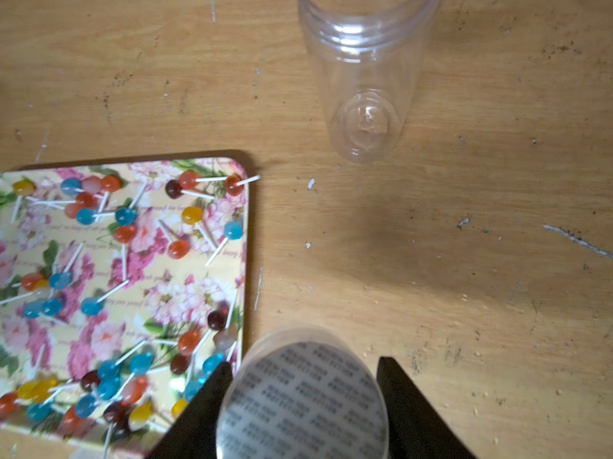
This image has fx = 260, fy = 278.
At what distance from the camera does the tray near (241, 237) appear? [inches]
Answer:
7.8 inches.
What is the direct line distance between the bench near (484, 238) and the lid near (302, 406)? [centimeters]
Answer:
16.0 centimeters.
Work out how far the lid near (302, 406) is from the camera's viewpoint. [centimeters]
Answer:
7.1 centimeters.
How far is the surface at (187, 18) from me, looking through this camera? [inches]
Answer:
9.6 inches.
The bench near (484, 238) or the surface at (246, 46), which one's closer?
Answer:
The bench near (484, 238).
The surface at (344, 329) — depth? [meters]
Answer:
0.182 meters.
